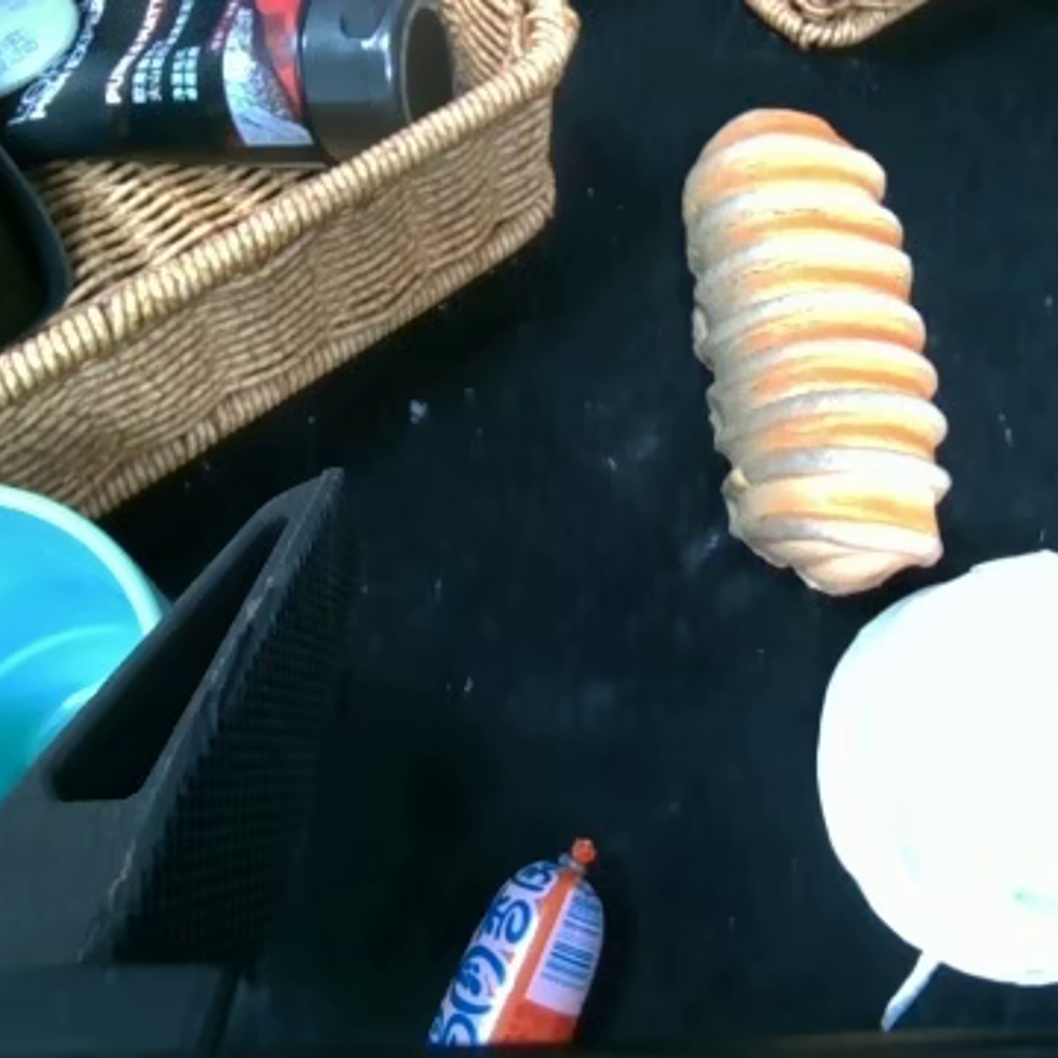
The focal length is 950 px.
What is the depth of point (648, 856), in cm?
23.5
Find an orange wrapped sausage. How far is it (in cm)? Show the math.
Pixel: (524, 956)
Opposite edges: (476, 929), (594, 972)
Size in pixels = sqrt((594 - 476)^2 + (972 - 929)^2) = 126 px
Actual size ≈ 2.7 cm
Distance from the camera = focal length * actual size / size in pixels = 950 * 2.7 / 126 = 20.4 cm
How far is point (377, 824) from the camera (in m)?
0.23
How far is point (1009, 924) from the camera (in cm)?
23.0
